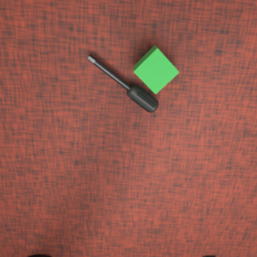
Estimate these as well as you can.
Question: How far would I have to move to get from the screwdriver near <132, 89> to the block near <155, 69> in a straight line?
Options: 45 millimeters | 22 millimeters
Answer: 45 millimeters

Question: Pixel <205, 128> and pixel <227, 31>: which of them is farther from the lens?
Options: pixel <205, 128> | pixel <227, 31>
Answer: pixel <205, 128>

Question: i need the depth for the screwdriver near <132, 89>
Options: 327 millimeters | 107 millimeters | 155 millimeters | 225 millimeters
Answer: 327 millimeters

